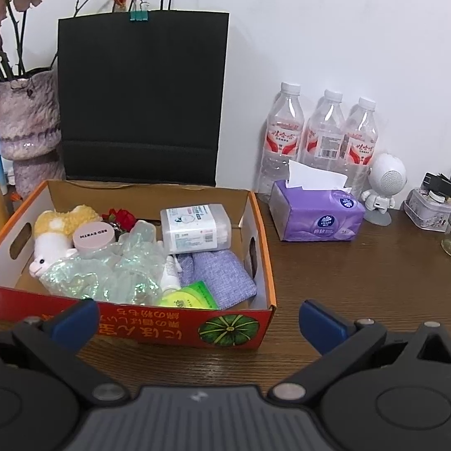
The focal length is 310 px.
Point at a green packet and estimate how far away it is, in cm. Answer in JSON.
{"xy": [196, 297], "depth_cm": 32.8}
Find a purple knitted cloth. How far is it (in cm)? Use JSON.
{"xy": [221, 270], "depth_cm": 36.0}
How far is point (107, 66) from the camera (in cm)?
37.8
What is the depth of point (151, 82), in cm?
38.8
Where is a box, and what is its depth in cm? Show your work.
Pixel: (304, 215)
Edges: (311, 241), (319, 190)
Apparent size = √((319 − 311)² + (241 − 190)²) = 52 px
True size ≈ 8.1 cm
Depth = focal length × true size / apparent size = 310 × 8.1 / 52 = 48.3 cm
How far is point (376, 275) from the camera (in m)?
0.414
